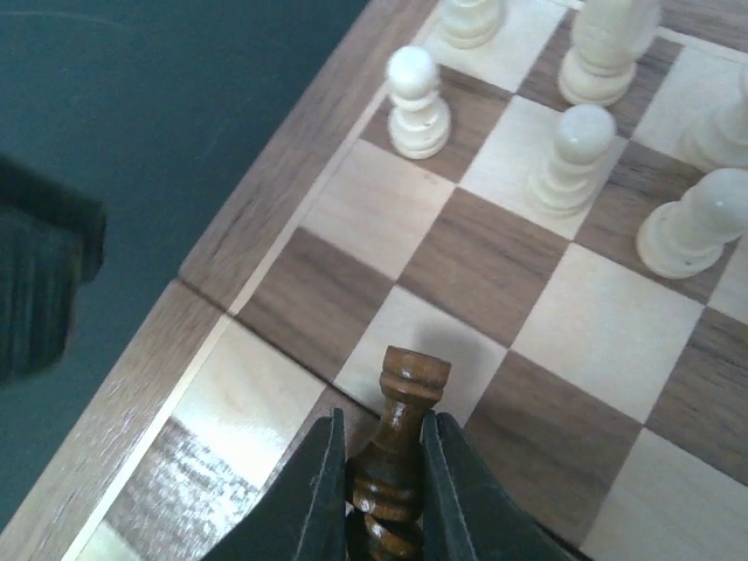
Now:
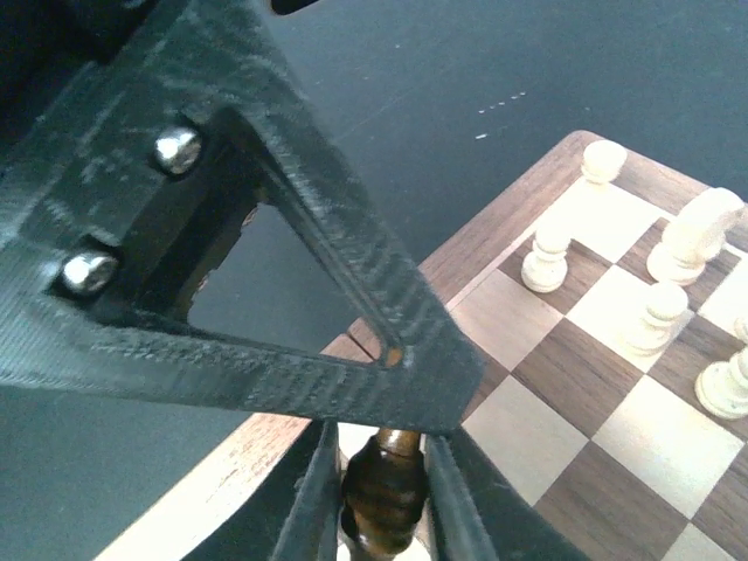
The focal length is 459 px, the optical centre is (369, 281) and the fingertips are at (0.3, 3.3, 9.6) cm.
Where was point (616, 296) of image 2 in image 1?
[522, 140]
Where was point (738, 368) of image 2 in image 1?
[691, 209]
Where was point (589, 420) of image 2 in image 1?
[505, 322]
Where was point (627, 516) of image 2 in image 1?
[565, 438]
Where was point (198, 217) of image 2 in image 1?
out of view
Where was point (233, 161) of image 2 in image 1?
out of view
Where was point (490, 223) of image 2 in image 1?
[342, 74]
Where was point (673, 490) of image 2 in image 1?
[620, 390]
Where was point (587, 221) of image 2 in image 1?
[470, 39]
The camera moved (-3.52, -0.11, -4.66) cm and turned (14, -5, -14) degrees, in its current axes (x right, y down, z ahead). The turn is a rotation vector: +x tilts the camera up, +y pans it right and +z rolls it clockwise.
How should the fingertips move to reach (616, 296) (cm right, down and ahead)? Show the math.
In image 1: (522, 140)
Lens distortion: small
Without the rotation = (522, 140) rotated by (-14, 5, 14) degrees = (578, 298)
Disparity in x = 578 − 616 = -38 px
Pixels from centre = 578 − 369 = 209 px
Depth = (focal length × move right − pixels from centre × move ahead) / disparity = (459 × (-3.52) − 209 × (-4.66)) / (-38) = (-1615.68 − (-973.94)) / (-38) = -641.74 / (-38) = 16.9 cm
Right of the camera = (x − centre x) × depth / focal length = (616 − 369) × 16.9 / 459 = 9.1 cm
Down from the camera = (y − centre y) × depth / focal length = (296 − 281) × 16.9 / 459 = 0.6 cm
Offset = (right, down, depth) − fingertips = (9.1, 0.6, 16.9) − (0.3, 3.3, 9.6) = (8.8, -2.7, 7.3) cm
Is that point where the fingertips would close? no
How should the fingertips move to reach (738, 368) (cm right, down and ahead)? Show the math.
In image 1: (691, 209)
Lens distortion: small
Without the rotation = (691, 209) rotated by (-14, 5, 14) degrees = (754, 412)
Disparity in y = 412 − 368 = 44 px
Pixels from centre = 412 − 281 = 131 px
Depth = (focal length × move down − pixels from centre × move ahead) / disparity = (459 × (-0.11) − 131 × (-4.66)) / 44 = (-50.49 − (-610.46)) / 44 = 559.97 / 44 = 12.7 cm
Right of the camera ≈ 10.4 cm
Down from the camera ≈ 2.4 cm
Offset = (right, down, depth) − fingertips = (10.4, 2.4, 12.7) − (0.3, 3.3, 9.6) = (10.1, -0.9, 3.1) cm
Is that point where the fingertips would close? no
